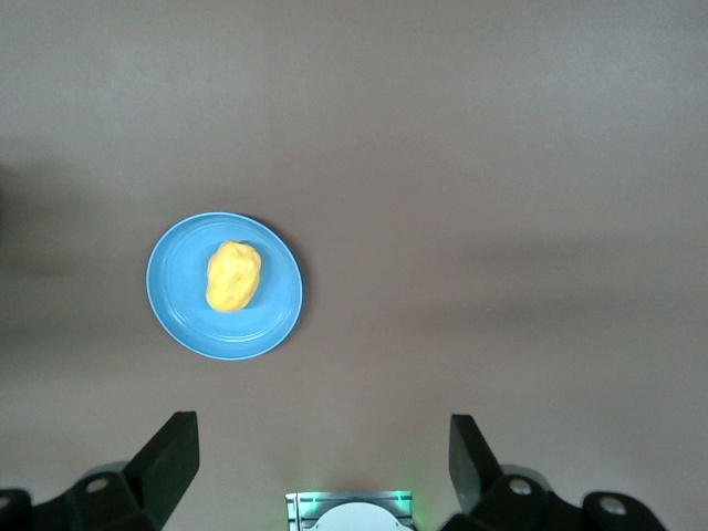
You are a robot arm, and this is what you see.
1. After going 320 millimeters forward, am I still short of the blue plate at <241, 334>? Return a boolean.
true
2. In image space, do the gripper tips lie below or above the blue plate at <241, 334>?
below
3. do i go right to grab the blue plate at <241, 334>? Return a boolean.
false
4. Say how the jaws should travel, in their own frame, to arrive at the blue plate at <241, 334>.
140 millimeters to the left, then 78 millimeters down, then 406 millimeters forward
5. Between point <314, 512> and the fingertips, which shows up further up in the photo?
the fingertips
